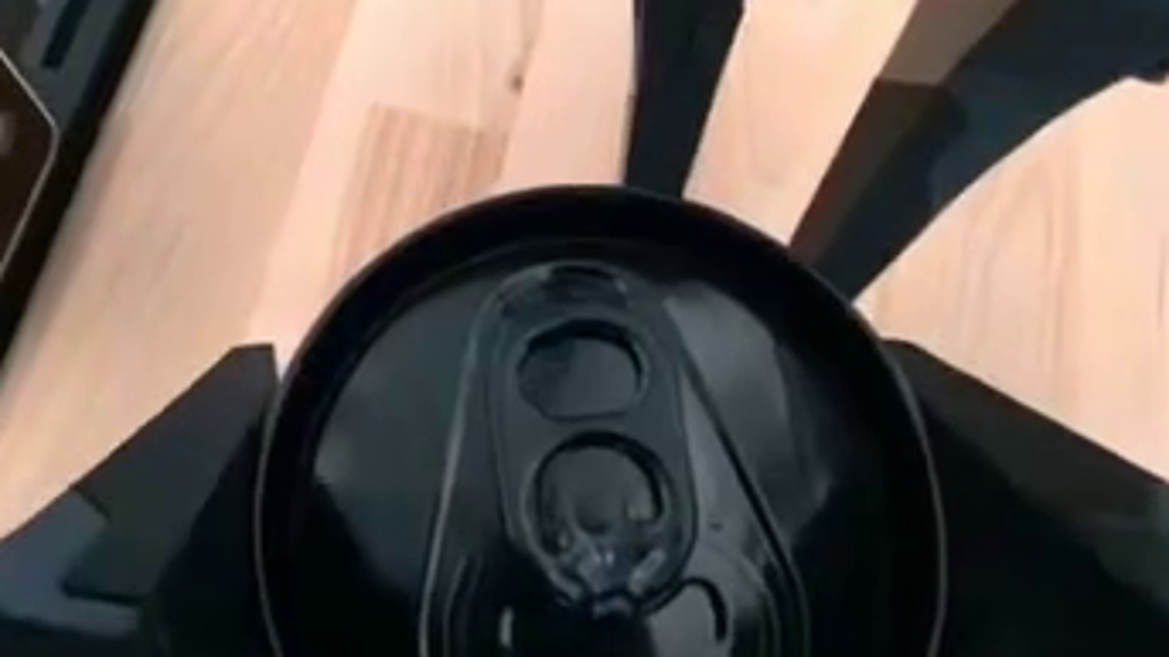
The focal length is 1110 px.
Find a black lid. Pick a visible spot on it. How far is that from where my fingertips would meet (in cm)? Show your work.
Where the fingertips would meet: at (565, 406), depth ≈ 10.9 cm
Black lid: at (604, 519), depth ≈ 8.4 cm
Ahead = object depth − fingertip depth = 8.4 − 10.9 = -2.5 cm
Right of the fingertips ≈ 0.1 cm
Down from the fingertips ≈ 0.4 cm
Straight-line distance = √(ahead² + right² + down²) = √((-2.5)² + 0.1² + 0.4²) = 2.5 cm
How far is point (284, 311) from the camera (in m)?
0.253
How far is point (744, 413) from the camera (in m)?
0.089
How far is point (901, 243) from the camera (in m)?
0.161
